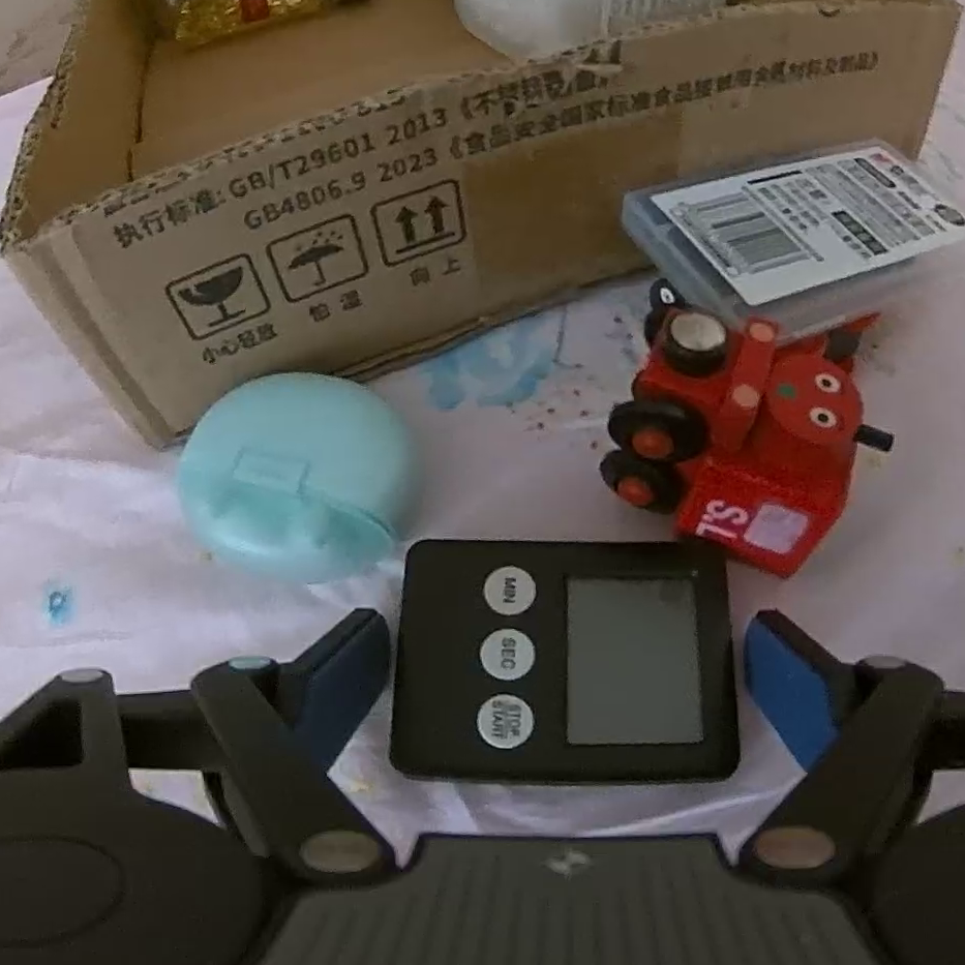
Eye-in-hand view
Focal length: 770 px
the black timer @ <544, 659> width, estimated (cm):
6.7
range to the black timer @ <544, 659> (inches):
5.8
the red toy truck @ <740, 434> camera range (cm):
13.6
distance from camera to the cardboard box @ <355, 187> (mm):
148
